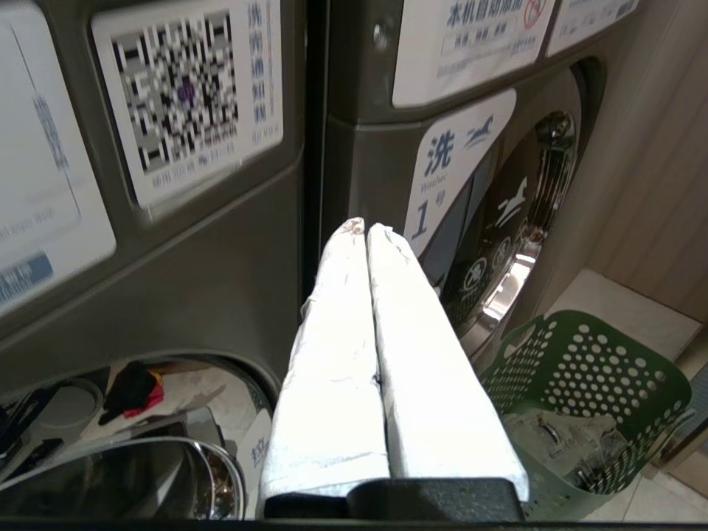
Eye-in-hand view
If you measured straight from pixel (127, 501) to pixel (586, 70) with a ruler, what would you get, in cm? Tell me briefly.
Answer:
The segment joining pixel (127, 501) and pixel (586, 70) has a length of 68.1 cm.
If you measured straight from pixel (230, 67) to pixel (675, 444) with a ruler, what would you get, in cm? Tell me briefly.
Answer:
The segment joining pixel (230, 67) and pixel (675, 444) has a length of 119.8 cm.
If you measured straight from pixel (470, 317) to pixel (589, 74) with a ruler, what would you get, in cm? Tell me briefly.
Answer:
The segment joining pixel (470, 317) and pixel (589, 74) has a length of 39.2 cm.
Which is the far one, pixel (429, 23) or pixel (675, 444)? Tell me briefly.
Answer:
Comparing pixel (429, 23) with pixel (675, 444), the object at greater depth is pixel (675, 444).
